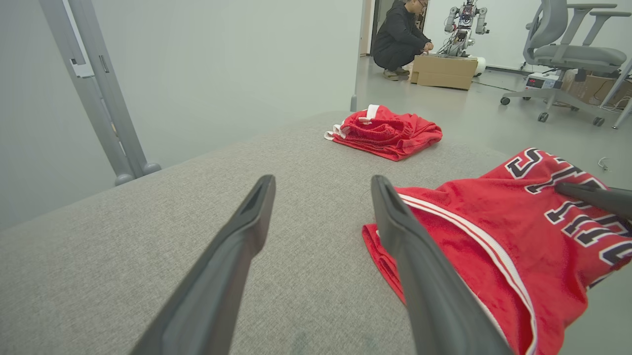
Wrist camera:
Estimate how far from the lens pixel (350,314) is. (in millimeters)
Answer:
About 176 mm.
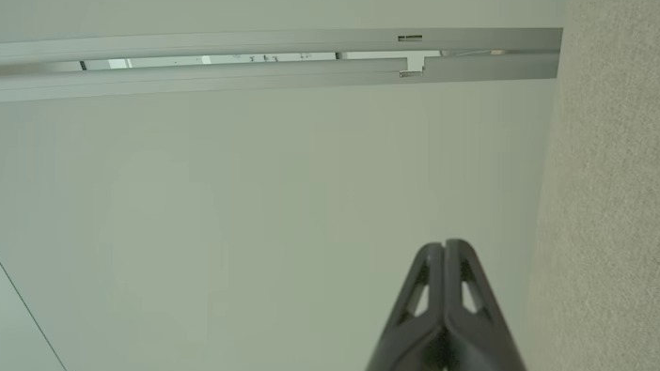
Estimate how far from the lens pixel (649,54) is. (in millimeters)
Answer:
About 210 mm.
